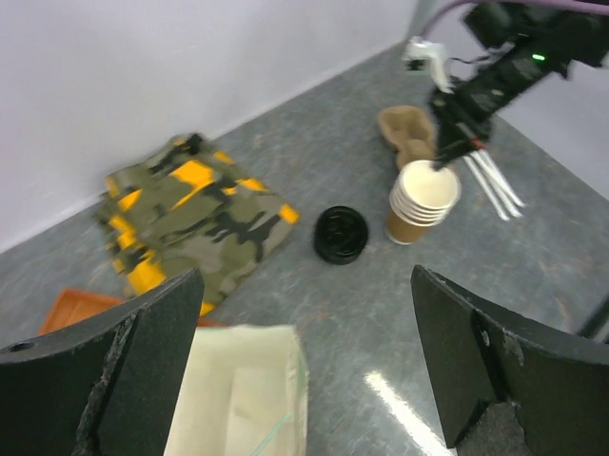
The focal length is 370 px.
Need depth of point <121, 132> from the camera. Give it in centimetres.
60.5cm.
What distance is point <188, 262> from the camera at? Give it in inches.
23.1in.
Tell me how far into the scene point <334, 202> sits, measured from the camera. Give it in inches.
27.7in.
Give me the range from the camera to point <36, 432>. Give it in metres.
0.062m.
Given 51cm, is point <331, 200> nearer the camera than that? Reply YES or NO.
NO.
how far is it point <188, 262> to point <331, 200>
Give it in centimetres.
28.1cm.
